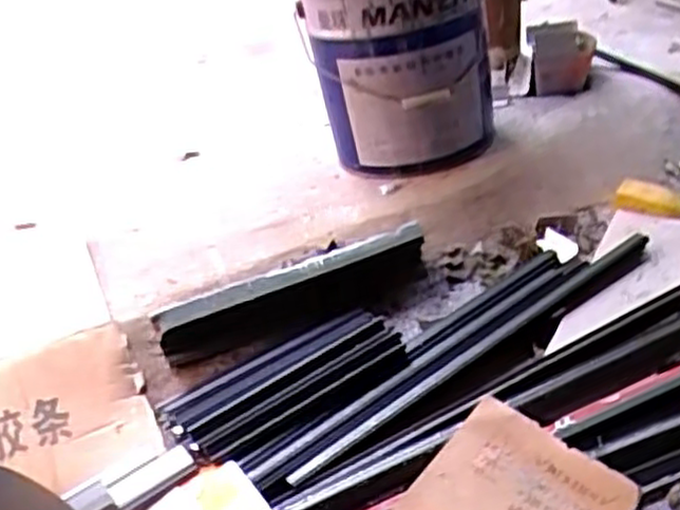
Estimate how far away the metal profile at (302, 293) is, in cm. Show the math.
Edge pixels: (159, 342), (419, 253)
Physical size: about 35.9 cm
Apparent size = sqrt((419 - 159)^2 + (342 - 253)^2) = 275 px
Focal length: about 790 px
Distance from the camera = focal length * physical size / apparent size = 790 * 35.9 / 275 = 103.1 cm
